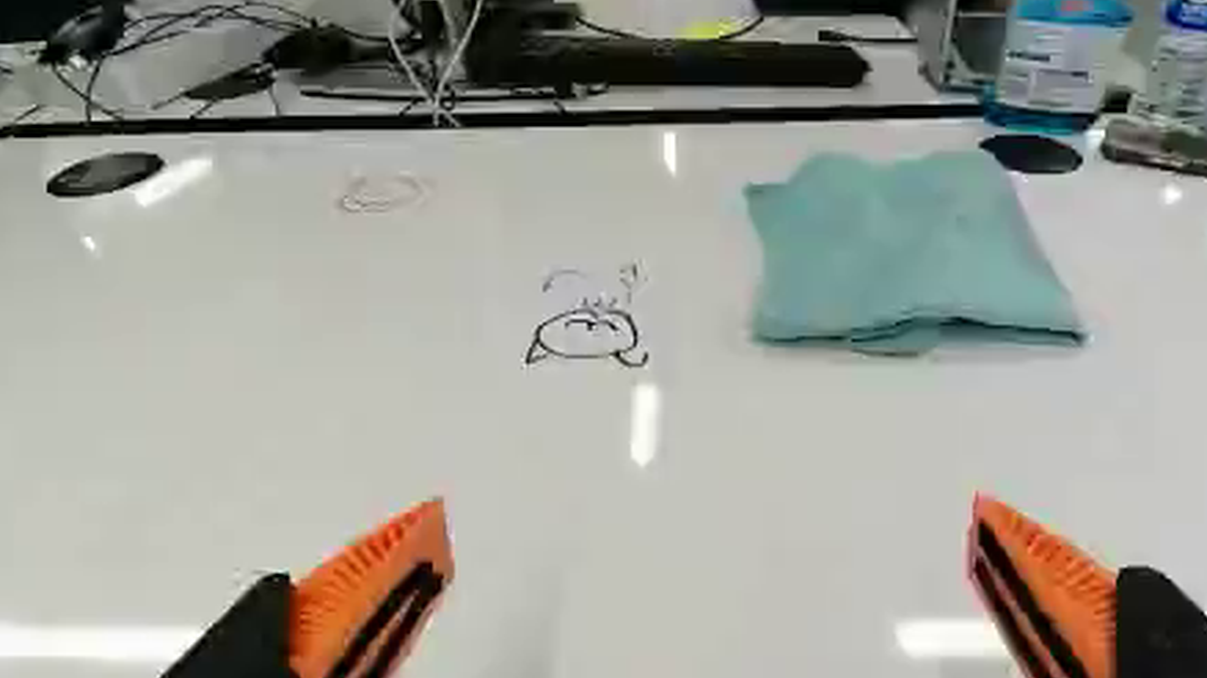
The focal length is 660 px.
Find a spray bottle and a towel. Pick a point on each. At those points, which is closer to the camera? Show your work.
Spray bottle: pixel (1067, 1), depth ≈ 56.6 cm
Towel: pixel (902, 252), depth ≈ 41.8 cm
Comparison: 41.8 < 56.6
Closer to the camera: towel
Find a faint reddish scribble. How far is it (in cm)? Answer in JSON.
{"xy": [384, 197], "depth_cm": 54.1}
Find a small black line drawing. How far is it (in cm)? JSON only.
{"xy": [588, 332], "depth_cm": 39.3}
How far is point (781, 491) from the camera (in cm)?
30.0
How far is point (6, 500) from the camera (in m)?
0.29
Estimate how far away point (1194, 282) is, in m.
0.44
